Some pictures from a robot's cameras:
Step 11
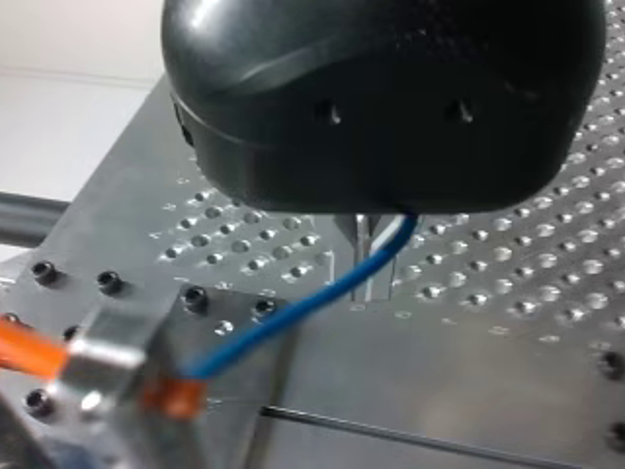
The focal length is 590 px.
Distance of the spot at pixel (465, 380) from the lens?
About 0.231 meters.
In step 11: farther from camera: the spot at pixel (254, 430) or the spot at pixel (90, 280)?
The spot at pixel (90, 280).
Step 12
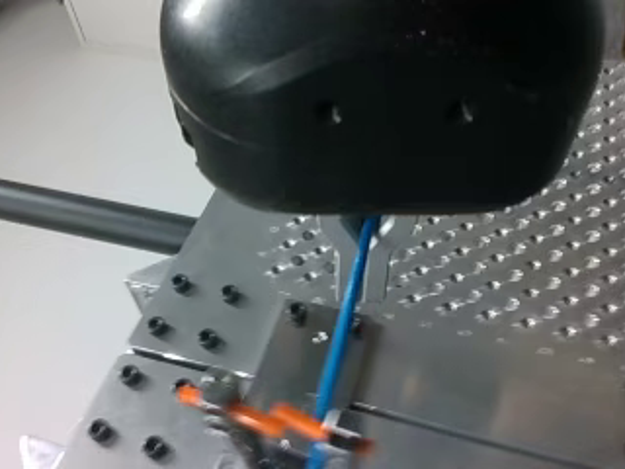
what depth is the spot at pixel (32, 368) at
About 1.141 meters.
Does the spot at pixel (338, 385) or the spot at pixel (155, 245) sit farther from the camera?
The spot at pixel (155, 245).
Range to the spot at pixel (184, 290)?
About 0.336 meters.
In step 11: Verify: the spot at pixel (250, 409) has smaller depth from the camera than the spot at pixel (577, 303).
Yes.
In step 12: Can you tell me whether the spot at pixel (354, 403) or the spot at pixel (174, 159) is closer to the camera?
The spot at pixel (354, 403).
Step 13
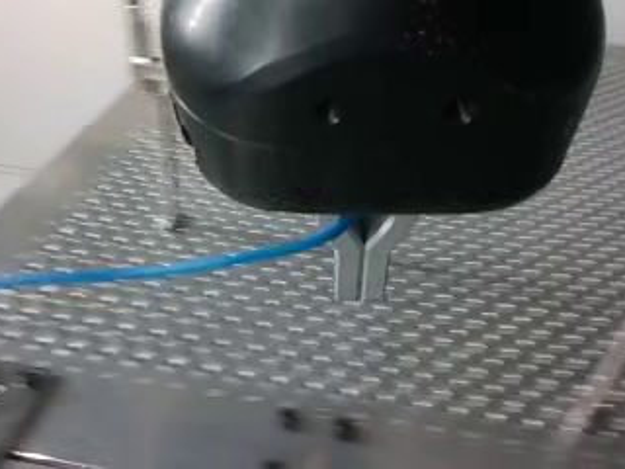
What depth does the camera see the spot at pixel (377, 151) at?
About 0.086 meters.
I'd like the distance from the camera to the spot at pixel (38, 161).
About 1.699 meters.
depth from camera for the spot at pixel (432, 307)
About 0.383 meters.
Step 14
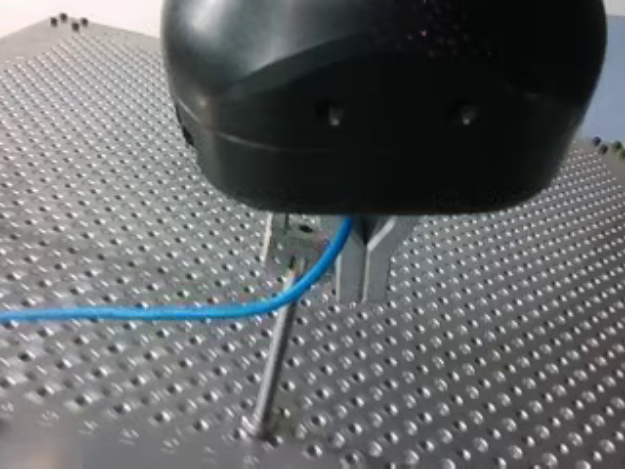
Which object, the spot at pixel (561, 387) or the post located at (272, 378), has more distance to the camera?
The spot at pixel (561, 387).
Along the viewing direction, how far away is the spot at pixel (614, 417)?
About 0.366 meters.
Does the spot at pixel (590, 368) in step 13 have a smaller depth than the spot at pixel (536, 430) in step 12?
No.
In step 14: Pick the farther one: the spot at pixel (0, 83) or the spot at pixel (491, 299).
The spot at pixel (0, 83).
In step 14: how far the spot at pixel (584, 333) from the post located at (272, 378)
About 0.269 meters.
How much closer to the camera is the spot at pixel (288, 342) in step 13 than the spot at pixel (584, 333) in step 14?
0.086 meters.
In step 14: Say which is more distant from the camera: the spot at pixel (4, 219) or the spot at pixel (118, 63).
The spot at pixel (118, 63).
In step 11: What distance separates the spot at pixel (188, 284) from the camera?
About 0.254 meters.
